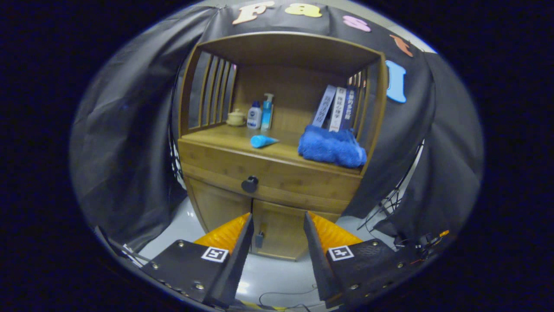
* **range to the folded blue fluffy towel at (331,146):** 31.4 centimeters
* **sensor-to-worktop at (225,141) distance:** 39.9 centimeters
* **Euclidean the worktop at (225,141)–the small dark handle at (259,239):** 45.1 centimeters
